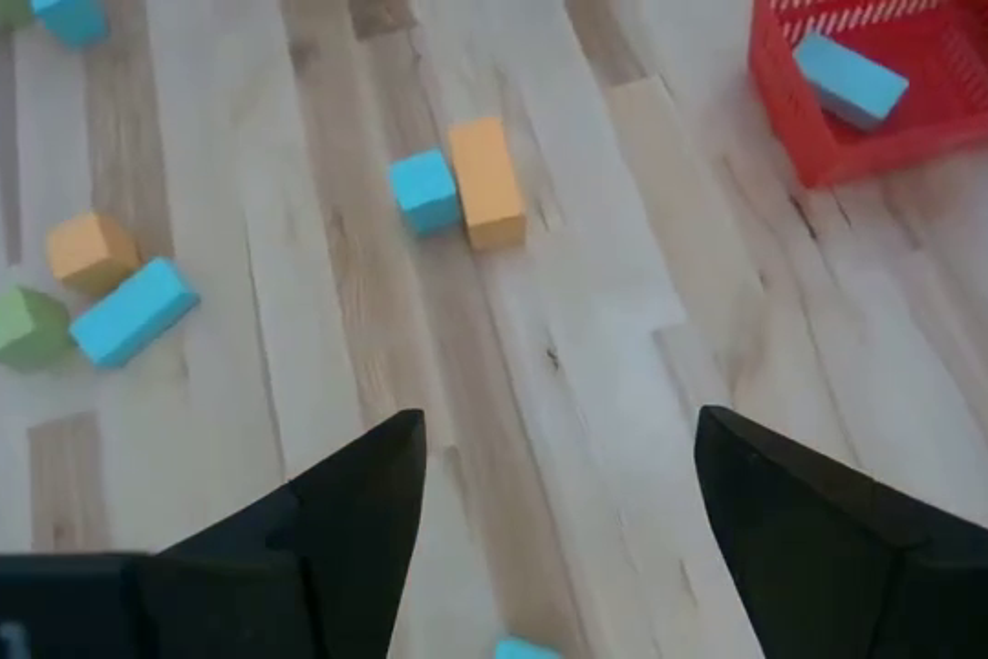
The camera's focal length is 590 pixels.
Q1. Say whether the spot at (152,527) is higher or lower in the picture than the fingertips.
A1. The spot at (152,527) is lower in the picture.

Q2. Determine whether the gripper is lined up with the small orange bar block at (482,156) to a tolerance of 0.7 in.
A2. Nope.

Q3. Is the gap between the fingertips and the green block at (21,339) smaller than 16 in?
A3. Yep.

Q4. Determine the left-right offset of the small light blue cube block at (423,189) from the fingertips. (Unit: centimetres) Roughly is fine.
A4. 5 cm to the left, more or less.

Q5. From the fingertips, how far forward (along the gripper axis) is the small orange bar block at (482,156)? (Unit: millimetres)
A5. The small orange bar block at (482,156) is 226 mm ahead.

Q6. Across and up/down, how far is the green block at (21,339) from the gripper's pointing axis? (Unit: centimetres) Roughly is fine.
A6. The sideways and vertical offset from the gripper's axis to the green block at (21,339) is 26 cm to the left and 5 cm down.

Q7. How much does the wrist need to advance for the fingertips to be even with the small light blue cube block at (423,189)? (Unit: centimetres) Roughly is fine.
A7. Approximately 22 cm.

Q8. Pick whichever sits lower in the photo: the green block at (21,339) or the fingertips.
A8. In the photo, the fingertips appear lower than the green block at (21,339).

